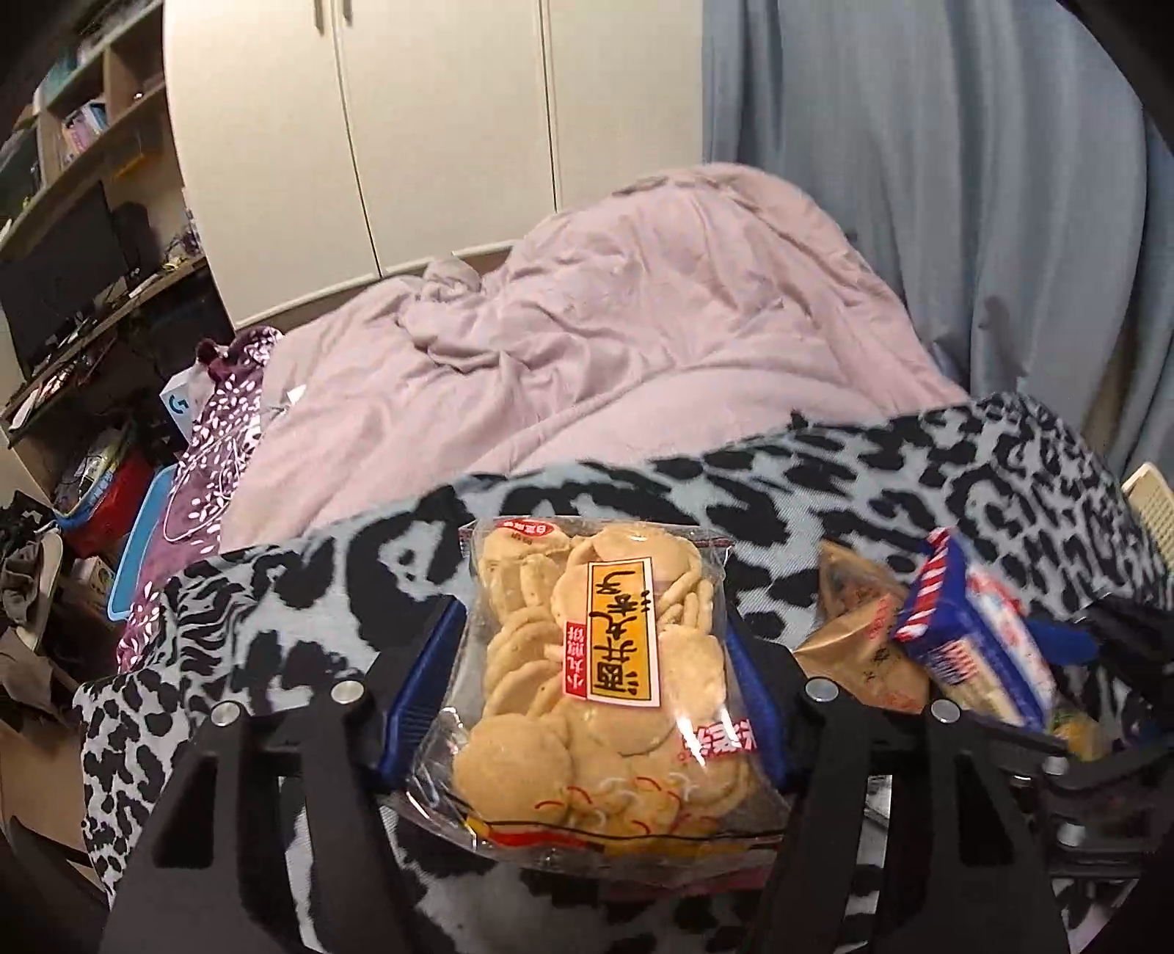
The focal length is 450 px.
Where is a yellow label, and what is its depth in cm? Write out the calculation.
Position in the image: (621, 617)
Edges: (587, 632), (655, 632)
Apparent size = 655 - 587 = 68 px
True size ≈ 1.5 cm
Distance = focal length · true size / apparent size = 450 · 1.5 / 68 = 9.9 cm
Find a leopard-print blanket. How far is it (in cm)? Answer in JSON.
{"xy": [263, 627], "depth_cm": 15.8}
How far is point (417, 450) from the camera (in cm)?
43.8
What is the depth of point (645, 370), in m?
0.53
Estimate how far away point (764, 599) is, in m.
0.17
